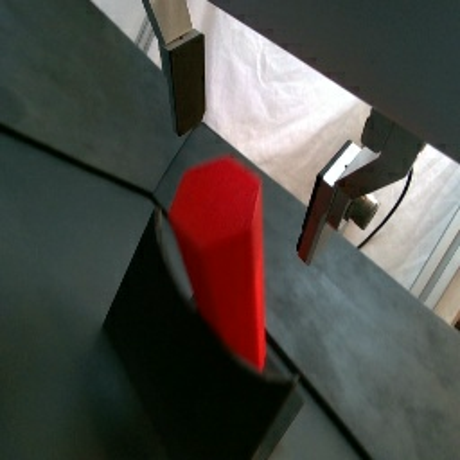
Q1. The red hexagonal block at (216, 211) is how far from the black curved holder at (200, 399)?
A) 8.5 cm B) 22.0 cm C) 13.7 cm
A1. A) 8.5 cm

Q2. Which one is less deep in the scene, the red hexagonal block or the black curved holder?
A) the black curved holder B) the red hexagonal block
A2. B) the red hexagonal block

